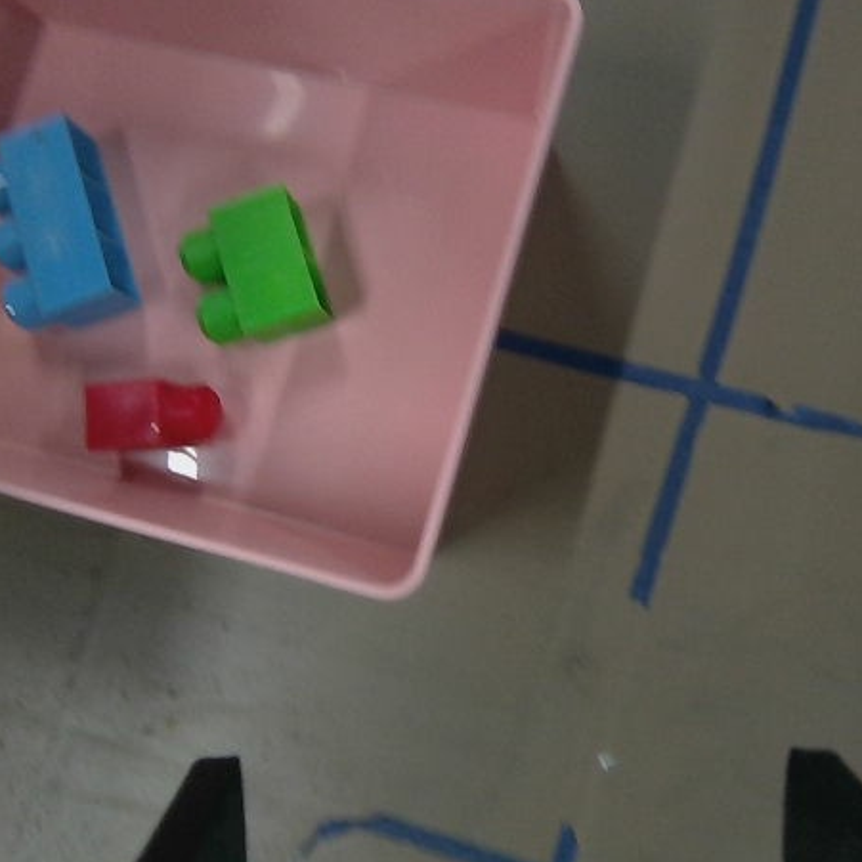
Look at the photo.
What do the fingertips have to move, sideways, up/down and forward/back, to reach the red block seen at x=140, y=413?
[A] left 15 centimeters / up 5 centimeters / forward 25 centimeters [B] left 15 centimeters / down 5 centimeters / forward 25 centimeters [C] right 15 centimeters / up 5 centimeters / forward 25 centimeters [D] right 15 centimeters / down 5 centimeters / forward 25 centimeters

A

